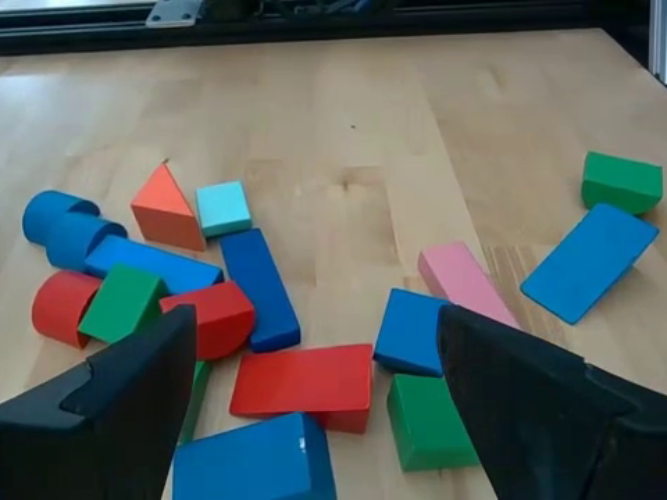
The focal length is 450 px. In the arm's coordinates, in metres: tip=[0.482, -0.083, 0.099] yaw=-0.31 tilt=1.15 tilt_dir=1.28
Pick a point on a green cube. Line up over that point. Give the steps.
Green cube: at (430, 420)
Going straight down, the gripper lands at: (312, 456)
Gap right in the picture ≈ 0.045 m
Gap up in the picture ≈ 0.012 m
Picture right, in the arm's axes = (cos(yaw), sin(yaw)) = (cos(-0.31), sin(-0.31)) = (0.952, -0.305)
Picture up, in the arm's axes = (-sin(yaw), cos(yaw)) = (0.305, 0.952)
Move = gap right × picture right + gap up × picture up = 0.045 × (0.952, -0.305) + 0.012 × (0.305, 0.952) = (0.046, -0.002) m
Goal = tip + move = (0.482, -0.083) + (0.046, -0.002) = (0.528, -0.085) m
Distance to move = √(0.046² + (-0.002)²) = 0.046 m
Lined up before moving (within 0.02 m)? 0.046 ≥ 0.02, so no
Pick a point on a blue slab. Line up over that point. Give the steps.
Blue slab: at (589, 260)
Going straight down, the gripper lands at: (312, 456)
Gap right in the picture ≈ 0.146 m
Gap up in the picture ≈ 0.095 m
Picture right, in the arm's axes = (cos(yaw), sin(yaw)) = (cos(-0.31), sin(-0.31)) = (0.952, -0.305)
Picture up, in the arm's axes = (-sin(yaw), cos(yaw)) = (0.305, 0.952)
Move = gap right × picture right + gap up × picture up = 0.146 × (0.952, -0.305) + 0.095 × (0.305, 0.952) = (0.168, 0.046) m
Goal = tip + move = (0.482, -0.083) + (0.168, 0.046) = (0.650, -0.037) m
Distance to move = √(0.168² + 0.046²) = 0.174 m
Lined up before moving (within 0.02 m)? 0.174 ≥ 0.02, so no
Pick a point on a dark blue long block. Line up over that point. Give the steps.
Dark blue long block: at (260, 284)
Going straight down, the gripper lands at: (312, 456)
Gap right in the picture ≈ -0.021 m
Gap up in the picture ≈ 0.089 m
Picture right, in the arm's axes = (cos(yaw), sin(yaw)) = (cos(-0.31), sin(-0.31)) = (0.952, -0.305)
Picture up, in the arm's axes = (-sin(yaw), cos(yaw)) = (0.305, 0.952)
Move = gap right × picture right + gap up × picture up = -0.021 × (0.952, -0.305) + 0.089 × (0.305, 0.952) = (0.007, 0.091) m
Goal = tip + move = (0.482, -0.083) + (0.007, 0.091) = (0.489, 0.008) m
Distance to move = √(0.007² + 0.091²) = 0.091 m
Lined up before moving (within 0.02 m)? 0.091 ≥ 0.02, so no
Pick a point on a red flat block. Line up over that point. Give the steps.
Red flat block: at (303, 381)
Going straight down, the gripper lands at: (312, 456)
Gap right in the picture ≈ -0.001 m
Gap up in the picture ≈ 0.034 m
Picture right, in the arm's axes = (cos(yaw), sin(yaw)) = (cos(-0.31), sin(-0.31)) = (0.952, -0.305)
Picture up, in the arm's axes = (-sin(yaw), cos(yaw)) = (0.305, 0.952)
Move = gap right × picture right + gap up × picture up = -0.001 × (0.952, -0.305) + 0.034 × (0.305, 0.952) = (0.009, 0.033) m
Goal = tip + move = (0.482, -0.083) + (0.009, 0.033) = (0.491, -0.050) m
Distance to move = √(0.009² + 0.033²) = 0.034 m
Lined up before moving (within 0.02 m)? 0.034 ≥ 0.02, so no
